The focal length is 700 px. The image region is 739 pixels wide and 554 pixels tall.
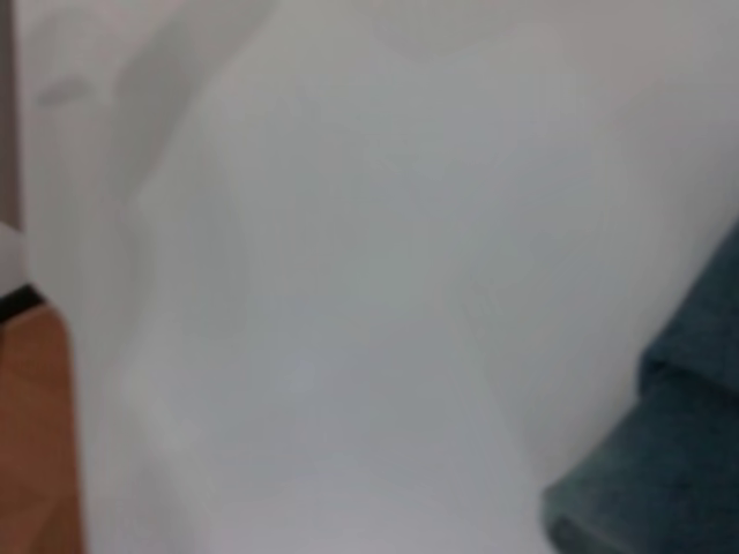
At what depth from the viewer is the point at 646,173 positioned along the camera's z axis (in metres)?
0.27

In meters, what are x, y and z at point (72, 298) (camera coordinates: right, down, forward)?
(-0.150, 0.010, 0.347)

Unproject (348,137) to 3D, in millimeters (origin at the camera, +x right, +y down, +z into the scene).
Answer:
(-14, -66, 329)

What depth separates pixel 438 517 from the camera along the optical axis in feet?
0.81

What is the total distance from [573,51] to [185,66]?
20.8cm

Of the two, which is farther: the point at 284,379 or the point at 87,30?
the point at 87,30

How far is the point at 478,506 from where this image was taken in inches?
9.60

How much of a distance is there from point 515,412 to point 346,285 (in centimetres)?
8.9

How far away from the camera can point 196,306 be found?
1.050 feet

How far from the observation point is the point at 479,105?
0.31m

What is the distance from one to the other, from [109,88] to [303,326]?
20.5cm

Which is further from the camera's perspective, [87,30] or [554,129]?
[87,30]

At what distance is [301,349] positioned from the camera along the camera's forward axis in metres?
0.29

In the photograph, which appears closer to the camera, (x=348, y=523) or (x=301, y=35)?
(x=348, y=523)

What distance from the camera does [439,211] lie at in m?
0.30

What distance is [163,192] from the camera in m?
0.35

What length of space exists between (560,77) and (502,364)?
129mm

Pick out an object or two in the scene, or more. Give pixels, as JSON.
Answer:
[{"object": "shorts", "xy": [664, 463]}]
